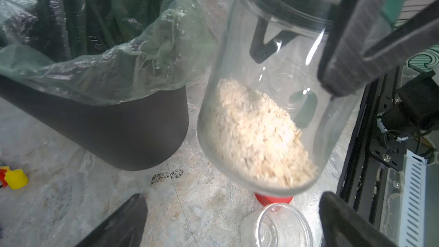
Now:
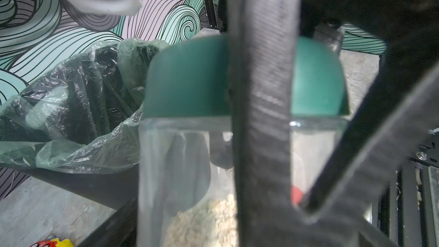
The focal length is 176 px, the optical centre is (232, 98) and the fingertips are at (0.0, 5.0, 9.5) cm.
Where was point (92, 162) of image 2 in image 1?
[72, 84]
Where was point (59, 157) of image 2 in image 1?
[27, 67]
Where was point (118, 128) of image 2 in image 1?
[111, 51]
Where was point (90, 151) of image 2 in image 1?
[72, 70]
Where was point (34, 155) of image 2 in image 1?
out of view
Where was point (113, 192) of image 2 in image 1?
[87, 130]
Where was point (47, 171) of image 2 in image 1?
[7, 82]
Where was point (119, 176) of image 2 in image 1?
[100, 111]
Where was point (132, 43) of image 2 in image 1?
out of view
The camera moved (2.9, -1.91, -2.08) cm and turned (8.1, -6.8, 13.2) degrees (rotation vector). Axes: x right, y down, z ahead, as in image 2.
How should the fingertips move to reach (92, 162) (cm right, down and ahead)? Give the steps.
Same point in image 1: (72, 84)
Lens distortion: small, but non-square pixels can throw off triangulation
Estimated depth ~ 15.1 cm
Right of the camera ~ -12.1 cm
Down from the camera ~ 5.1 cm
From the fingertips = (right, down, depth) - fingertips = (-12.1, 5.1, 15.1) - (0.0, 5.0, 9.5) = (-12.1, 0.1, 5.6) cm
If I closed now, would that point be between the fingertips? no
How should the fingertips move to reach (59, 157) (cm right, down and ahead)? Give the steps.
Same point in image 1: (27, 67)
Lens distortion: small, but non-square pixels can throw off triangulation
Estimated depth ~ 14.7 cm
Right of the camera ~ -14.6 cm
Down from the camera ~ 4.6 cm
From the fingertips = (right, down, depth) - fingertips = (-14.6, 4.6, 14.7) - (0.0, 5.0, 9.5) = (-14.6, -0.4, 5.2) cm
If I closed now, would that point be between the fingertips? no
